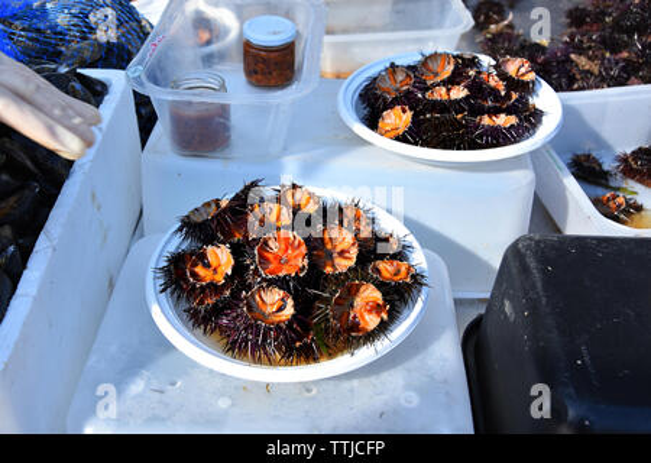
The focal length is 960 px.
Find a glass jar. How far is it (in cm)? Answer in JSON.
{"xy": [200, 116], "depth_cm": 93.6}
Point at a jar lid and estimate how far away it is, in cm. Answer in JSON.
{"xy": [269, 31], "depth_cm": 98.7}
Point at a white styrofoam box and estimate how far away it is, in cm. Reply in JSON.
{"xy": [242, 405], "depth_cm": 77.7}
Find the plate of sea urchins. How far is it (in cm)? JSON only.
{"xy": [288, 282], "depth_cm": 77.3}
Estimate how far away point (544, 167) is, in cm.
111.1
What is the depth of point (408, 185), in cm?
95.6
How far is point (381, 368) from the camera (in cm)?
81.1
